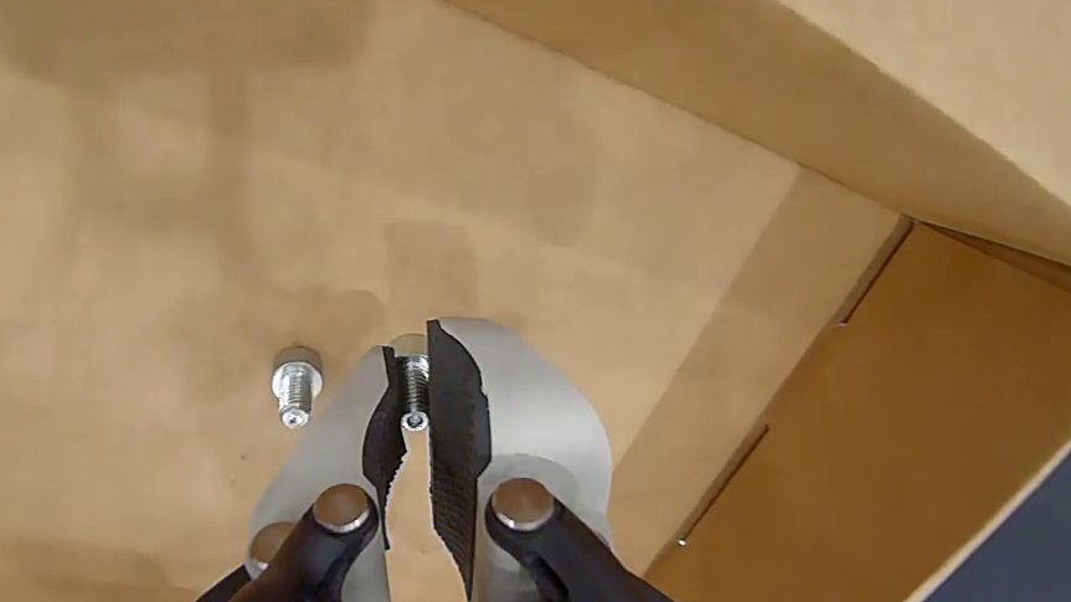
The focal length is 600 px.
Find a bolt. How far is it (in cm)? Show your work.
Position in the image: (299, 371)
Opposite edges: (297, 346), (297, 427)
Size in pixels = 427 − 346 = 81 px
Real size ≈ 1.9 cm
Distance = focal length × real size ÷ size in pixels = 600 × 1.9 ÷ 81 = 14.1 cm
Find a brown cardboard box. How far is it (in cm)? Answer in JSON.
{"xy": [51, 139], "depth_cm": 11.5}
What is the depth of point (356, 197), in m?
0.132
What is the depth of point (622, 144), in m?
0.136
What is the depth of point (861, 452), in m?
0.159
